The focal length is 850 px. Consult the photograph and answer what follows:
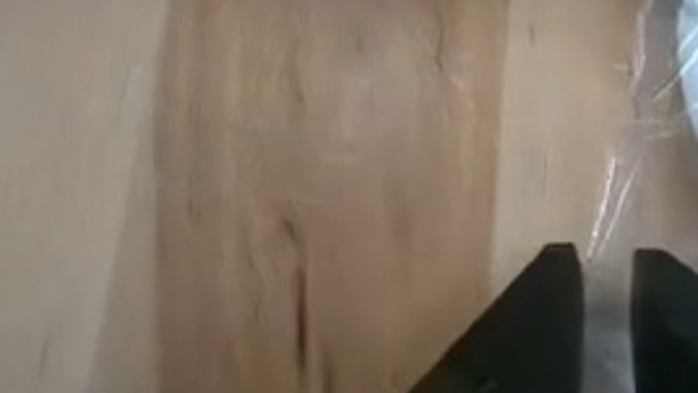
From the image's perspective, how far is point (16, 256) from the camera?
9.1cm

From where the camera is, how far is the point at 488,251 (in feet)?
0.322

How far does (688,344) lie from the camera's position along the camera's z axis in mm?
75

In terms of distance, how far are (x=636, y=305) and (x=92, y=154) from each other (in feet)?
0.200

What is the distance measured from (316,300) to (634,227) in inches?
1.56

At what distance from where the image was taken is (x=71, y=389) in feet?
0.292

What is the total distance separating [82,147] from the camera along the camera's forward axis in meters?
0.095

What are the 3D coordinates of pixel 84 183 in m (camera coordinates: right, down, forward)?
(-0.026, -0.001, 0.094)

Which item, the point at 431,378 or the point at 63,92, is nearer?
the point at 431,378

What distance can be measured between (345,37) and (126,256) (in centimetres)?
3.4

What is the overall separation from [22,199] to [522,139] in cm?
5.4

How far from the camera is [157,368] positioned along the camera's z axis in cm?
9.1

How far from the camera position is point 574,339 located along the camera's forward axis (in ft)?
0.253

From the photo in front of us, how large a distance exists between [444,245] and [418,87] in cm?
1.9

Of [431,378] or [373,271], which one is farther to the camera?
[373,271]

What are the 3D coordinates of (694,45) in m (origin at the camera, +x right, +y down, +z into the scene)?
(0.042, -0.019, 0.098)

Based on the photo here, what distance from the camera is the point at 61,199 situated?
93 millimetres

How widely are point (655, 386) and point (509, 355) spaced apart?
0.023 meters

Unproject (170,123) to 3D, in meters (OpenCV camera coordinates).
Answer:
(-0.019, -0.008, 0.098)

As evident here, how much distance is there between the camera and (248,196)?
0.096 meters
